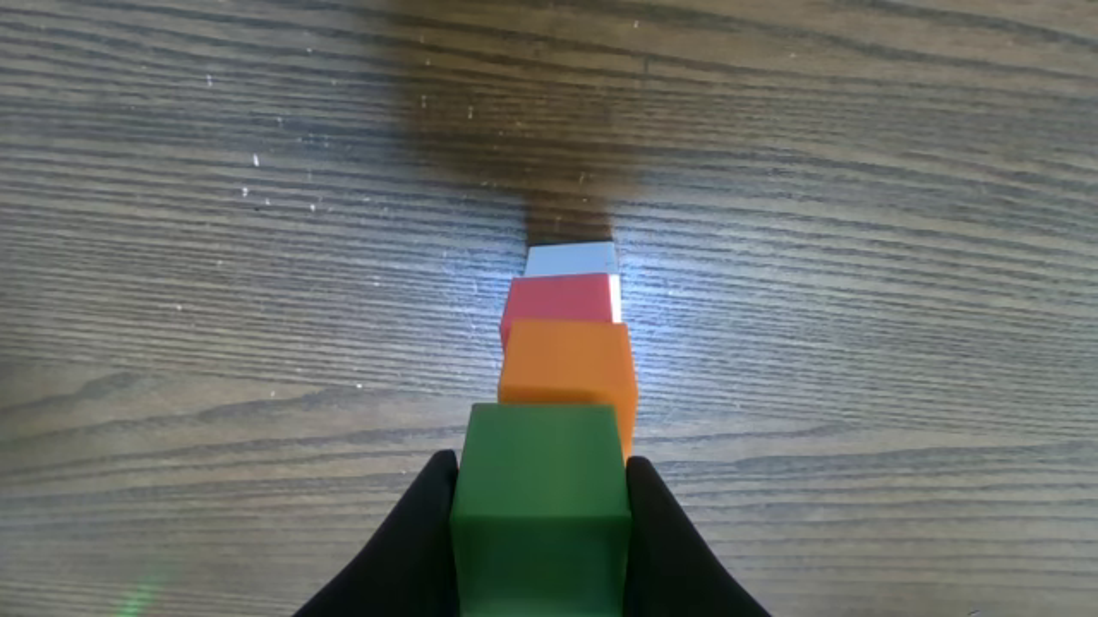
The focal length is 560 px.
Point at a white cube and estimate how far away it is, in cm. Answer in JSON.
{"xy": [570, 263], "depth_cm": 16.1}
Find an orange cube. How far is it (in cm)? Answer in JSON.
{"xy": [570, 367], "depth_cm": 10.8}
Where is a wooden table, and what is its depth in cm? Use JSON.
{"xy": [208, 257], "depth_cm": 18.0}
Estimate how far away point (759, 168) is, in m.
0.161
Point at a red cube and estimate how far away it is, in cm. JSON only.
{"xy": [558, 304], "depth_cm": 13.4}
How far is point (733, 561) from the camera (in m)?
0.233
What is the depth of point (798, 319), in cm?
18.1
